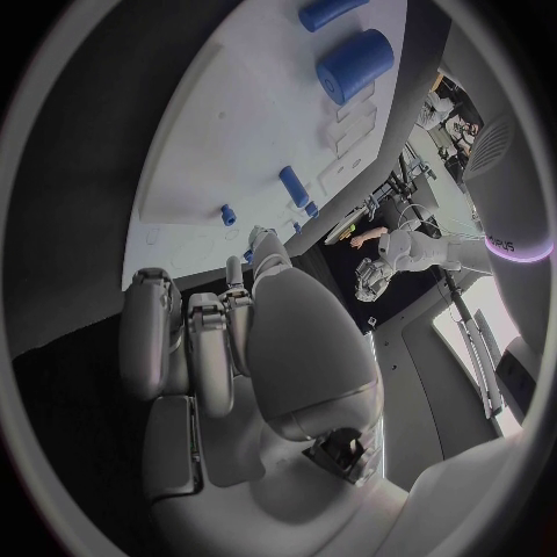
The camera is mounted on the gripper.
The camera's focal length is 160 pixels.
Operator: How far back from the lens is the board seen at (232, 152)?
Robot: 10.4 centimeters
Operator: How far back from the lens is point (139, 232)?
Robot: 10.9 centimeters
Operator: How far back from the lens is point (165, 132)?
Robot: 6.3 centimeters
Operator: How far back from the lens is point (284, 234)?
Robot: 36.9 centimeters
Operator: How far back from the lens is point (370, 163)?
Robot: 30.4 centimeters
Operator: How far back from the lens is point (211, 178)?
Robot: 11.0 centimeters
